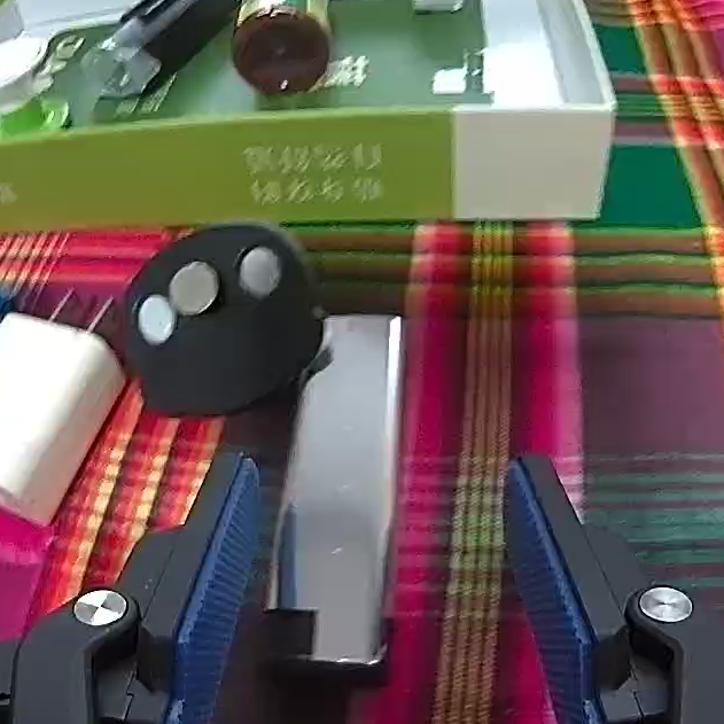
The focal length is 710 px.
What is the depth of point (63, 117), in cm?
22.5
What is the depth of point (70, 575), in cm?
12.7
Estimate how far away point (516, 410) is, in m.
0.14
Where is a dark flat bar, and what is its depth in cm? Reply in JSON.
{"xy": [341, 500], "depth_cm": 12.6}
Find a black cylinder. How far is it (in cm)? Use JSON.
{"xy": [180, 24], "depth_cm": 23.8}
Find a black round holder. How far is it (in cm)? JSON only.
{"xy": [226, 317], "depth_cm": 14.6}
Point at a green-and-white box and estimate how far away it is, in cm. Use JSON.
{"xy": [530, 168], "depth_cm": 16.5}
